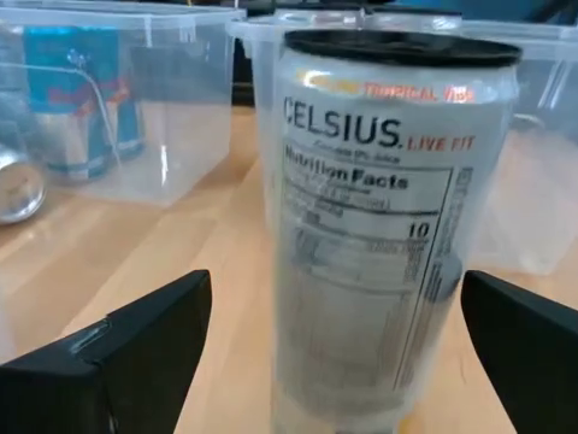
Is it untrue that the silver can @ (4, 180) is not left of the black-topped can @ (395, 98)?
yes
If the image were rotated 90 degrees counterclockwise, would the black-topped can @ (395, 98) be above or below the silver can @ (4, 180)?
above
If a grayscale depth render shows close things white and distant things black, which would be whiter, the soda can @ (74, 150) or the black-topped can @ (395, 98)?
the black-topped can
